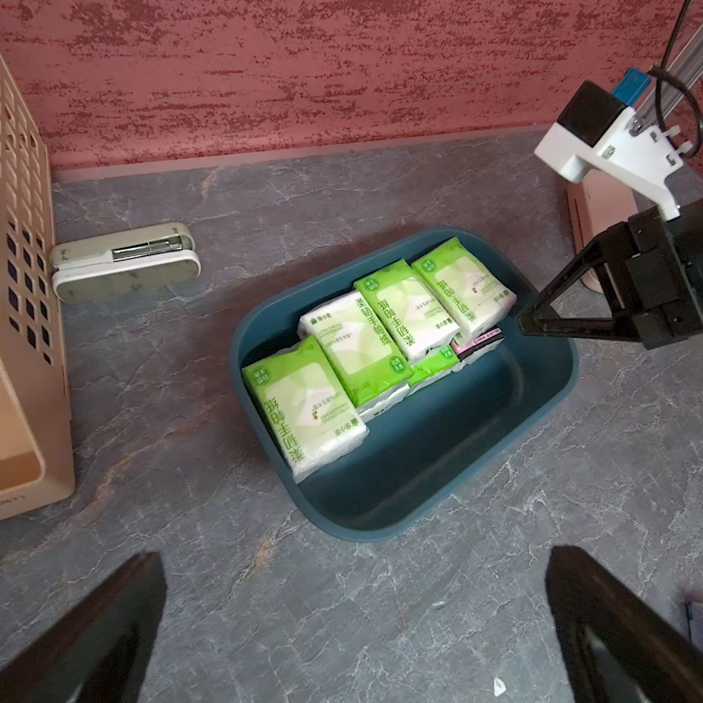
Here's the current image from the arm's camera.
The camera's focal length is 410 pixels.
If the green packet at pixel column 311, row 416 were pulled directly toward the green-and-white packet at pixel column 418, row 324, would it move to the right or left in the image? Answer: right
Scanning the photo from the right edge inward, does the green-and-white packet at pixel column 418, row 324 show up earlier than the green packet at pixel column 311, row 416? Answer: yes
